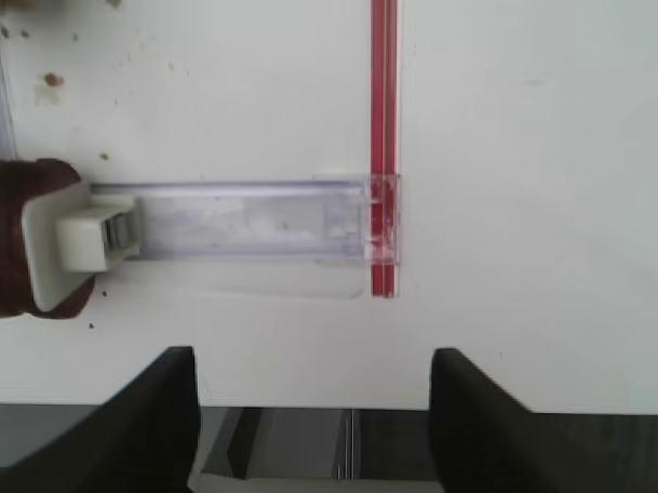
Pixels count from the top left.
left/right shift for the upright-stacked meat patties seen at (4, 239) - left by 10.6cm
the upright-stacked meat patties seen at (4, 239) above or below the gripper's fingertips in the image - above
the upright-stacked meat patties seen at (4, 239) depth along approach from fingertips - 7.3cm
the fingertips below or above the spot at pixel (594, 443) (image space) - above
